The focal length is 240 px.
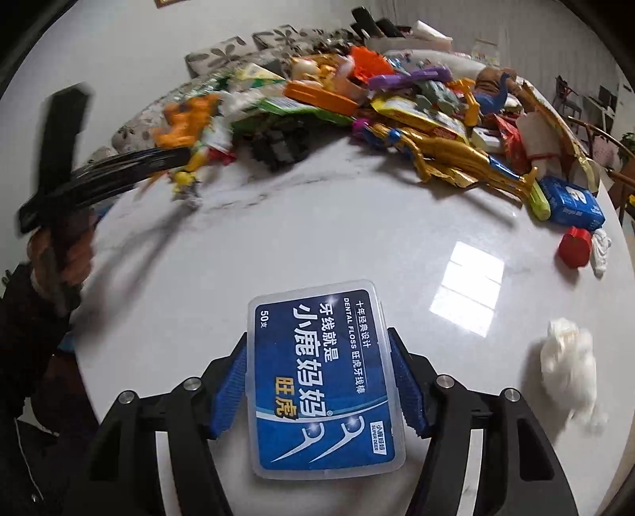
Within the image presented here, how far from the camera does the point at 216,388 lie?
0.074 meters

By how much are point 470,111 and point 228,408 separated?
34.3 cm

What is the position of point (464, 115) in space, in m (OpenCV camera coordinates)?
(0.171, -0.190, 0.206)

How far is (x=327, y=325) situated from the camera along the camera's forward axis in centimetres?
10.4

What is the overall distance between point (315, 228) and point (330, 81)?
27.9 centimetres

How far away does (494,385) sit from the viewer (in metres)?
0.100

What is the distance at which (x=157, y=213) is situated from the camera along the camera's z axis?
0.260 metres

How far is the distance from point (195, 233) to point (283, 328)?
16.4cm

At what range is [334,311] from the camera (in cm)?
10.7

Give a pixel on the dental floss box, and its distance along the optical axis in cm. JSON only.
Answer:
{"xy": [322, 381], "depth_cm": 9.1}

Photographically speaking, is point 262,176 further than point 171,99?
No

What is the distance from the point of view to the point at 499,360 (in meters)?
0.106

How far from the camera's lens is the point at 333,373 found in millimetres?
92

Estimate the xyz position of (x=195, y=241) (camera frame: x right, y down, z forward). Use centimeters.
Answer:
(-11.8, -3.2, 20.8)

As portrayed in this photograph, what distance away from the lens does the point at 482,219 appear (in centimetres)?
16.0

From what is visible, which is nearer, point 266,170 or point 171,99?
point 266,170

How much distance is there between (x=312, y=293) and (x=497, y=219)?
0.540 feet

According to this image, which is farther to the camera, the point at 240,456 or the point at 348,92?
the point at 348,92
